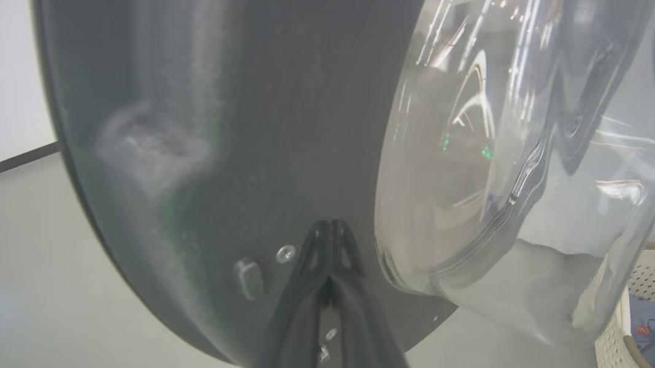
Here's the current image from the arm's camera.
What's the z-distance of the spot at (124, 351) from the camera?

~22.2 in

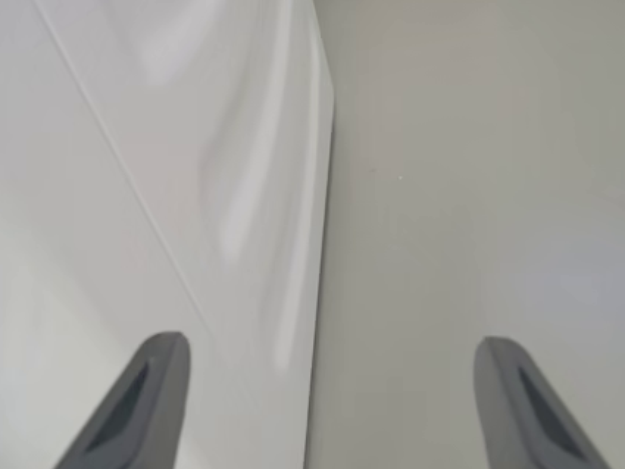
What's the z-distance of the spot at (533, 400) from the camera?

~3.6 in

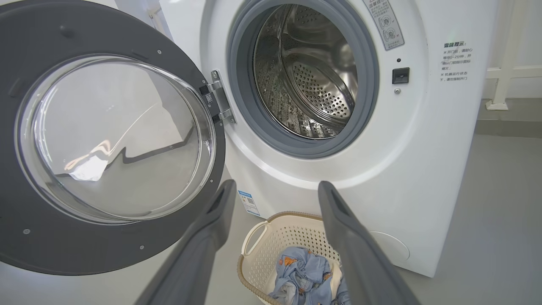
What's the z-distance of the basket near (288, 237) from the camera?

~22.7 in

